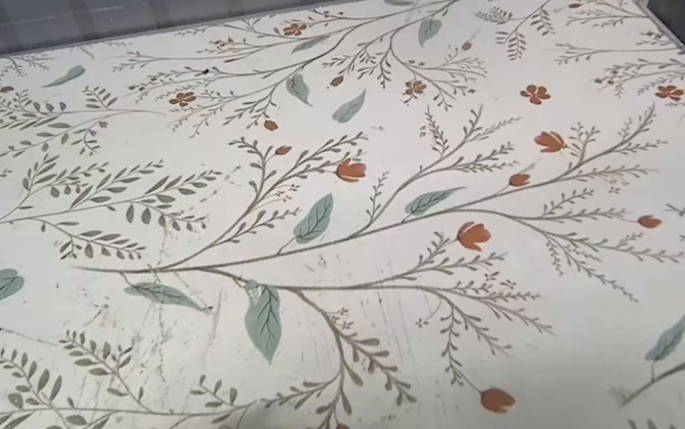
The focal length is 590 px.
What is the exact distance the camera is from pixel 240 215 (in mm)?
300

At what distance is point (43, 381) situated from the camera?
0.255 m

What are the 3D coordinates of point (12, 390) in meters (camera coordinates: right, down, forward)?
(-0.128, 0.063, 0.254)

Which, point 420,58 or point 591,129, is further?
point 420,58

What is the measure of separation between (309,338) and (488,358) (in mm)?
72

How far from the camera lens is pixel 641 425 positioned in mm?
206

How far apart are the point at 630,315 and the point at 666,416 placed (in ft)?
0.128

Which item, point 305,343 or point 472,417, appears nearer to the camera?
point 472,417

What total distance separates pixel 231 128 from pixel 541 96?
18.0 cm

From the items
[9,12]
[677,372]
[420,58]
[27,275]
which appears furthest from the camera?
[9,12]

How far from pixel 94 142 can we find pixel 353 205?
16.2 centimetres

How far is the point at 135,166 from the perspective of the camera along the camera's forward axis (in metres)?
0.335

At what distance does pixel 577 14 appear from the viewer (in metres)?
0.380

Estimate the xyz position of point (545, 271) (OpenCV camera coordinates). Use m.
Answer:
(0.088, 0.022, 0.253)

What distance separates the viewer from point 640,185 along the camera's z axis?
276mm

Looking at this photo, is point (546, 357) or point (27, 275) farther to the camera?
point (27, 275)

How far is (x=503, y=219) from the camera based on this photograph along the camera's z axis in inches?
10.85

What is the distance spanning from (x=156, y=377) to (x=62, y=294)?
68 mm

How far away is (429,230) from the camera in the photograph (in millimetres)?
277

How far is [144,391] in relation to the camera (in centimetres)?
24.5

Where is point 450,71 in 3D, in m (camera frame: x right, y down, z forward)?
(0.067, -0.084, 0.356)

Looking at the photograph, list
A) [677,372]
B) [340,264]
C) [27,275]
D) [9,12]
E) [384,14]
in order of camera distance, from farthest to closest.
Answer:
[9,12]
[384,14]
[27,275]
[340,264]
[677,372]

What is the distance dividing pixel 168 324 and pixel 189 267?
28mm
